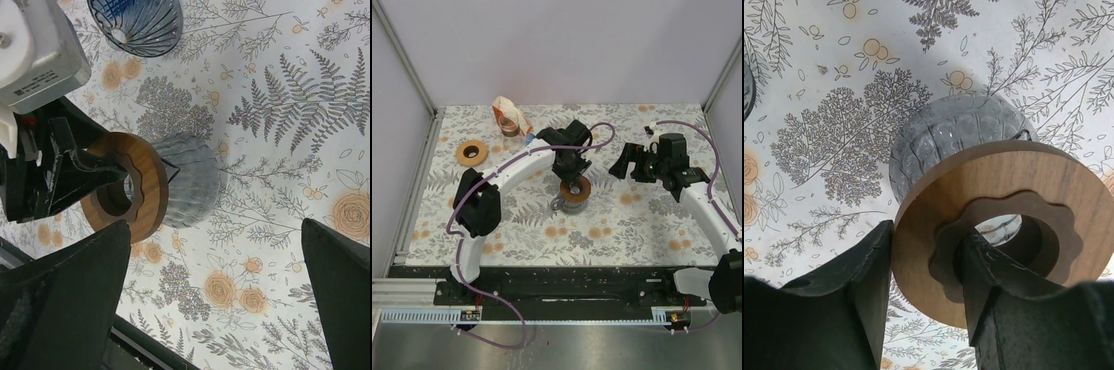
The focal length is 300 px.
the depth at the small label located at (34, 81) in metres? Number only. 0.130
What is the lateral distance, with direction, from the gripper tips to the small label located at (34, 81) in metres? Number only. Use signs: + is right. -0.078
